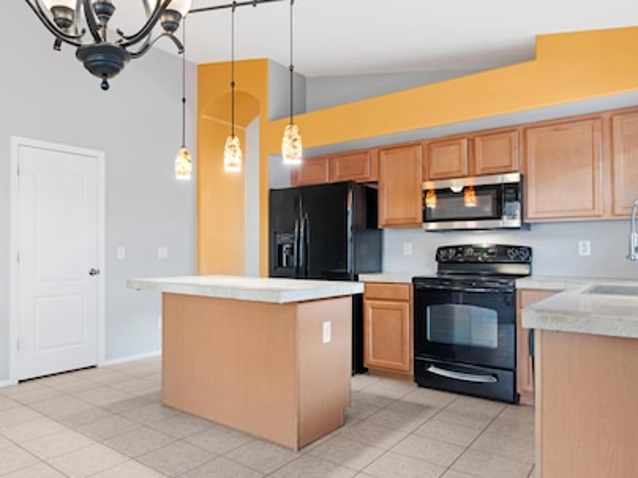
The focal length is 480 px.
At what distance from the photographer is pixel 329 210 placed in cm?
455

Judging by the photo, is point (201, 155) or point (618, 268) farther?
point (201, 155)

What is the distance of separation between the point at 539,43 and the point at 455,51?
2.52 ft

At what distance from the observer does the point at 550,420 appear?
1692 mm

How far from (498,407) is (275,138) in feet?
10.3

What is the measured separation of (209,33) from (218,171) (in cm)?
169

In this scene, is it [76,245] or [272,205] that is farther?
[272,205]

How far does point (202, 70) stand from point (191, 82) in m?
0.19

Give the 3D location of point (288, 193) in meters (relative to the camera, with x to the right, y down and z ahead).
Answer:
(-0.33, -0.45, 4.80)

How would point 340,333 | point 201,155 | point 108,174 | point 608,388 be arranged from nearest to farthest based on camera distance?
point 608,388 → point 340,333 → point 108,174 → point 201,155

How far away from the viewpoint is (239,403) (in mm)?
2907

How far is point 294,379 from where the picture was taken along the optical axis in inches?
105

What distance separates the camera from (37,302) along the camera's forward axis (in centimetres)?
386

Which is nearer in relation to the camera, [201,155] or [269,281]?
[269,281]

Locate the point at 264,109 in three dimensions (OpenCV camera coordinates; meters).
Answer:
(-0.59, -1.36, 5.07)

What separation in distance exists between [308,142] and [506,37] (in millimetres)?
1855

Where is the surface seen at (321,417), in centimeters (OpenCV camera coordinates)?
(0, 107, 287)

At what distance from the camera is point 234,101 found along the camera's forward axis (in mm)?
5523

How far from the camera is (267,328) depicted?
2.79 meters

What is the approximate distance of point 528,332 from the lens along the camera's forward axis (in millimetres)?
3628

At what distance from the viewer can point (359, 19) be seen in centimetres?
393

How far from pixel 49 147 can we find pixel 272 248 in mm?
2273

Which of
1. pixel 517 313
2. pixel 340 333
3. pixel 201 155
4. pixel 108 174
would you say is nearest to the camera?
pixel 340 333
